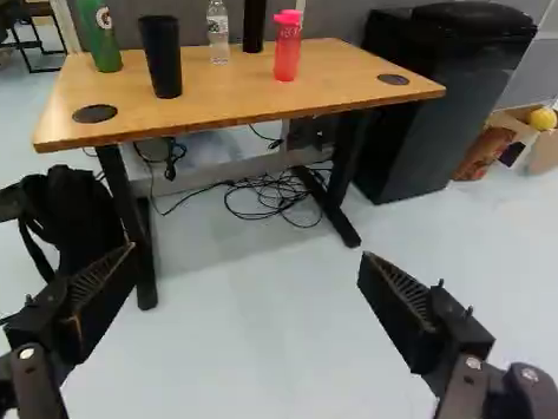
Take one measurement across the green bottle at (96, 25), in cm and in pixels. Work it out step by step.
True span: about 9.2 cm
Edge pixels: (81, 30), (111, 22)
Span in pixels = sqrt((111 - 81)^2 + (30 - 22)^2) = 31 px
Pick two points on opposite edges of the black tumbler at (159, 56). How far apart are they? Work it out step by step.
True span: about 8.1 cm
Edge pixels: (146, 57), (179, 55)
Span in pixels = sqrt((179 - 146)^2 + (57 - 55)^2) = 33 px
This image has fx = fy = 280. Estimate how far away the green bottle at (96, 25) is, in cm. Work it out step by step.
Distance = focal length * true span / span in pixels = 280 * 9.2 / 31 = 83.1 cm
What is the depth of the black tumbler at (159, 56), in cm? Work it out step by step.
Distance = focal length * true span / span in pixels = 280 * 8.1 / 33 = 68.7 cm
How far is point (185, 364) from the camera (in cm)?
87.2
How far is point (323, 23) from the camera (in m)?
1.228
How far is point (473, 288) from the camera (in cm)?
112.2
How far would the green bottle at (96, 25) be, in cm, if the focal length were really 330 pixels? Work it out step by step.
Distance = focal length * true span / span in pixels = 330 * 9.2 / 31 = 97.9 cm
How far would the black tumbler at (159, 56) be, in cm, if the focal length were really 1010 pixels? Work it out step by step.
Distance = focal length * true span / span in pixels = 1010 * 8.1 / 33 = 247.9 cm
